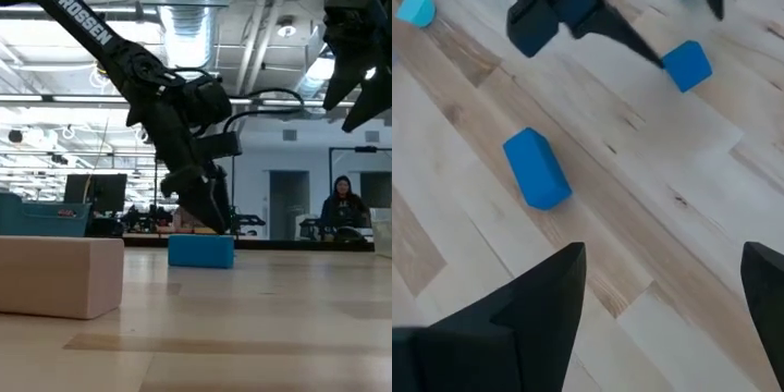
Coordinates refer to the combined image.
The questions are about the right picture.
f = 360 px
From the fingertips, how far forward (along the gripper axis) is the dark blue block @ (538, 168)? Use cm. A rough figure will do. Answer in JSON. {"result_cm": 18}
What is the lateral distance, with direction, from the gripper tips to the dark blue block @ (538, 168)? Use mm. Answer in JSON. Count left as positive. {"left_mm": 87}
